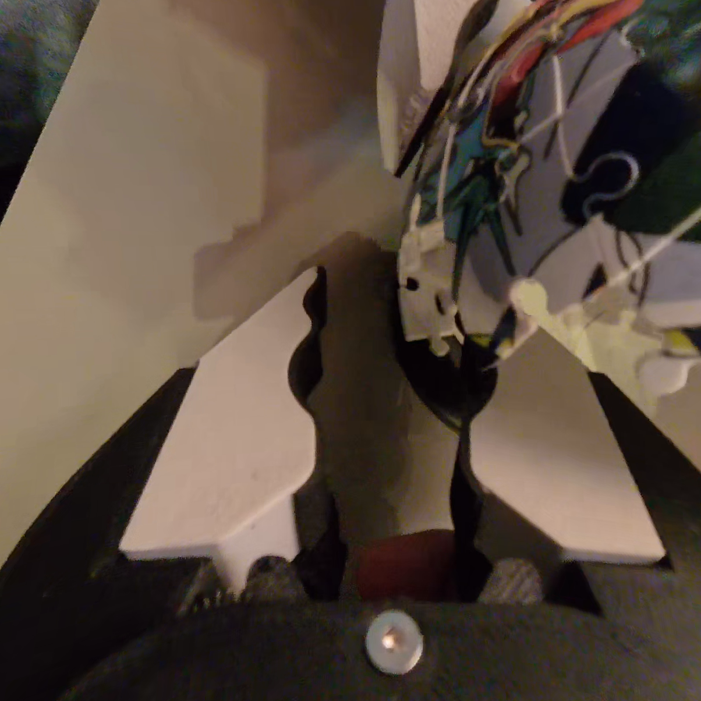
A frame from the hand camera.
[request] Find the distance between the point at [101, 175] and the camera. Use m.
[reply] 0.145 metres.
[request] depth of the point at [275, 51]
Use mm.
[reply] 170 millimetres.
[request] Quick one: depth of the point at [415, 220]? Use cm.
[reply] 9.0 centimetres.
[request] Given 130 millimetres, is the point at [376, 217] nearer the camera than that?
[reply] No.
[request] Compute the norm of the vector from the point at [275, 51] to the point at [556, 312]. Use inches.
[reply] 6.3 inches.
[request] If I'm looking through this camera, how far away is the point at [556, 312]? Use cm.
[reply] 6.2 centimetres.
